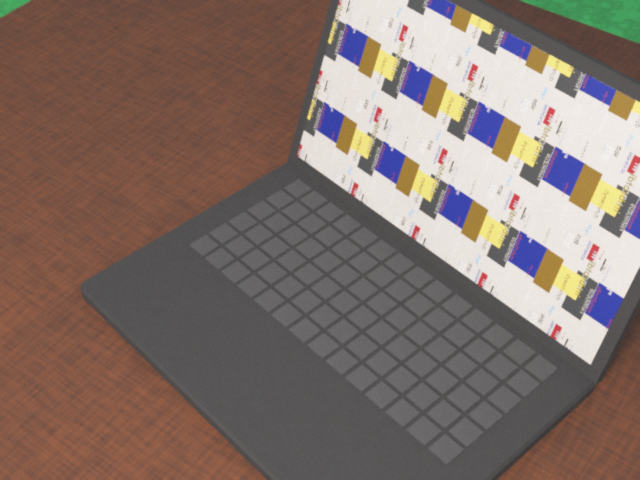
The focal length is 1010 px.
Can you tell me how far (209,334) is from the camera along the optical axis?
70.6 centimetres

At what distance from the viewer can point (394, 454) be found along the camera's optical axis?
63.6cm

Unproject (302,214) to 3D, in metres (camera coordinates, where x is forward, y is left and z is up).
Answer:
(0.791, 0.014, 0.020)

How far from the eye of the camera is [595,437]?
65.9 centimetres

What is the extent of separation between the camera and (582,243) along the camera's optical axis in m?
0.66

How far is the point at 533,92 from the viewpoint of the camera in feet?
2.17

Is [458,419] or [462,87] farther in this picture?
[462,87]

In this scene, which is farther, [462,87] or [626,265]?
[462,87]

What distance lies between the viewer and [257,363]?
688 millimetres

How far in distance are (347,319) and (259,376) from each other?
0.08 metres

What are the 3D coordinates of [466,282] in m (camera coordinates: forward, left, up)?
(0.735, -0.106, -0.031)

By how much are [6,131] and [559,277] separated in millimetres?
497

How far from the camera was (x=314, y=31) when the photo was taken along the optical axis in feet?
3.27

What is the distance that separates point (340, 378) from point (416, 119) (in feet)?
0.65

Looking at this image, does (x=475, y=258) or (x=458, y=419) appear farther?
(x=475, y=258)

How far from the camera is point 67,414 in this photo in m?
0.67

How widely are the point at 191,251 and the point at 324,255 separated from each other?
0.330 feet
